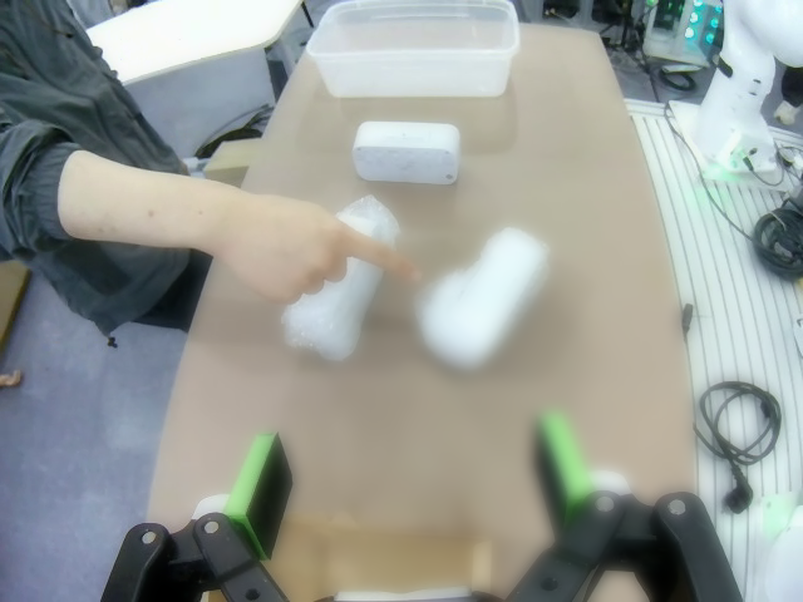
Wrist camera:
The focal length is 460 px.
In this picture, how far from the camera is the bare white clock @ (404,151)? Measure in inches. That's 21.5 inches.
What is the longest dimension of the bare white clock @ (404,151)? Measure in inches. Around 5.3 inches, longest side.
